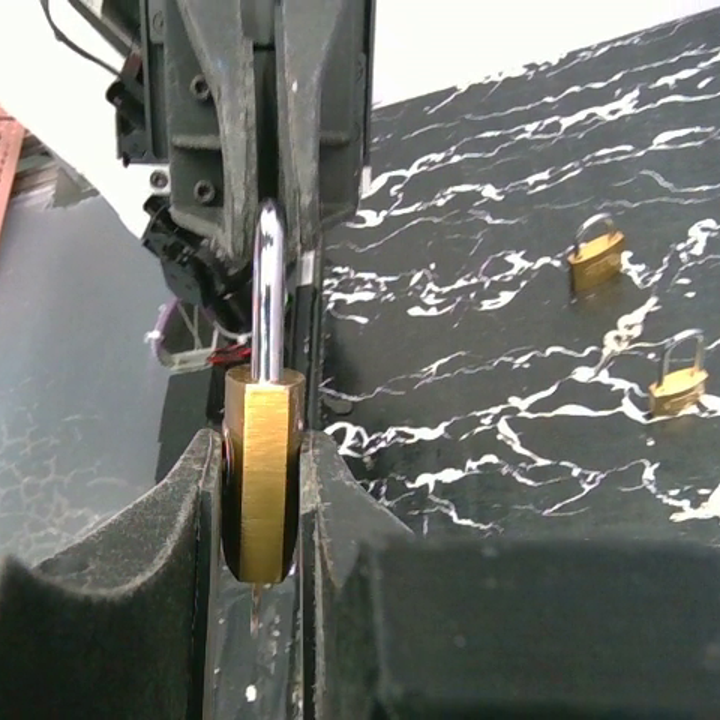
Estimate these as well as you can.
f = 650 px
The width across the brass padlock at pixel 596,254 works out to 3.8 centimeters.
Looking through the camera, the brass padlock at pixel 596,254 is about 42.7 centimeters away.
